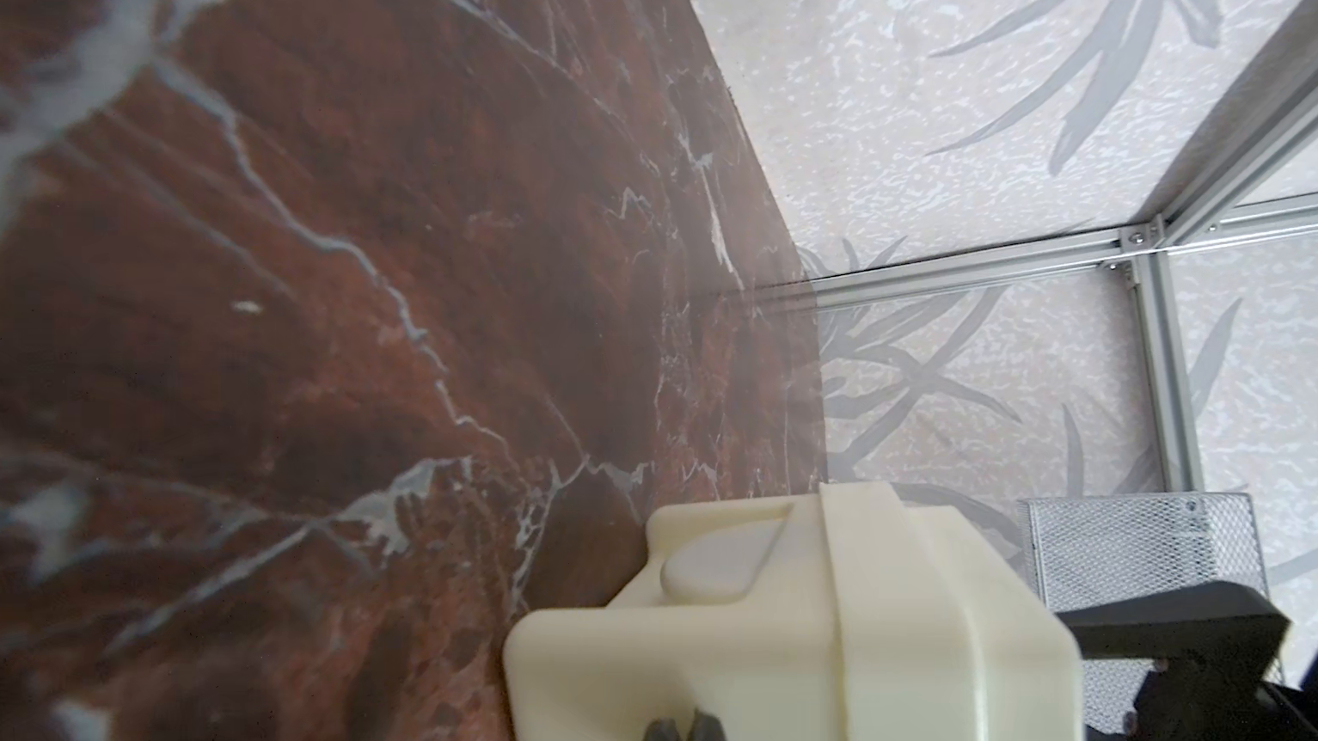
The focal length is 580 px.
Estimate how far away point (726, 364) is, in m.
0.29
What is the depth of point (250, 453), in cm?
7.3
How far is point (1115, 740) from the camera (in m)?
0.17
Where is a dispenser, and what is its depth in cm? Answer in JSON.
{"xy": [792, 689], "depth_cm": 9.4}
